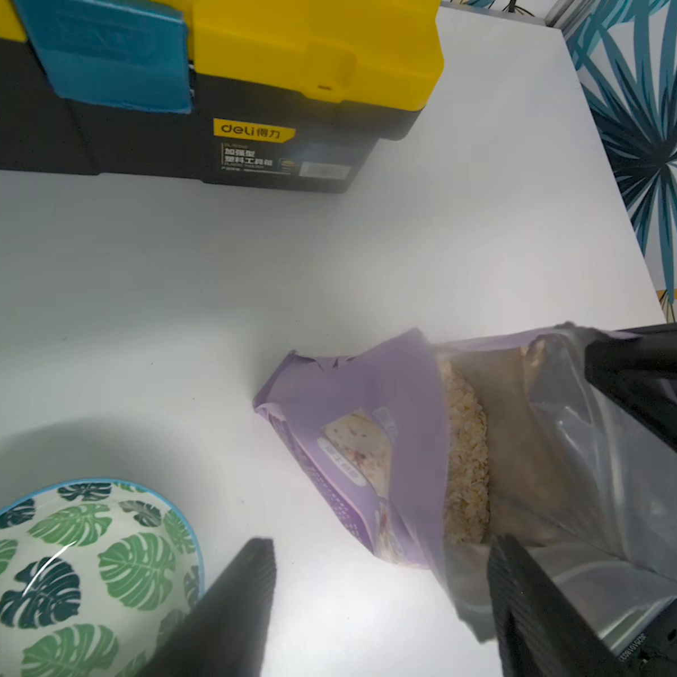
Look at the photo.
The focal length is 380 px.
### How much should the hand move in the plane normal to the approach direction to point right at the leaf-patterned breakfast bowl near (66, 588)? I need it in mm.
Move 188 mm to the left and 140 mm down.

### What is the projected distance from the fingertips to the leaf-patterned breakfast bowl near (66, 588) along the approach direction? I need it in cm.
About 7.6 cm.

